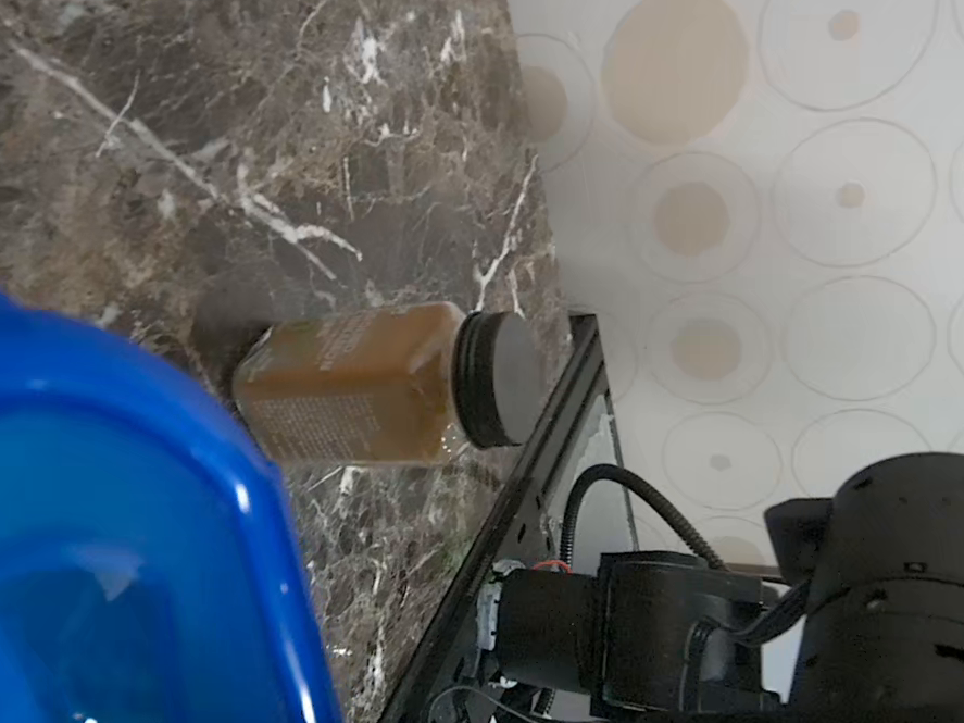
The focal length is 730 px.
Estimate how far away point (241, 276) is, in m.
0.28
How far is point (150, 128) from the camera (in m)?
0.25
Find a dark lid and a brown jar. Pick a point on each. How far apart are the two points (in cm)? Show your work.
Dark lid: at (498, 385), depth ≈ 22.7 cm
Brown jar: at (353, 390), depth ≈ 24.8 cm
Offset in the image plane ≈ 4.6 cm
Depth offset = 24.8 - 22.7 = 2.1 cm
Straight-line distance = √(offset in the image plane² + depth offset²) = √(4.6² + 2.1²) = 5.1 cm
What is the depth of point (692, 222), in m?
0.60
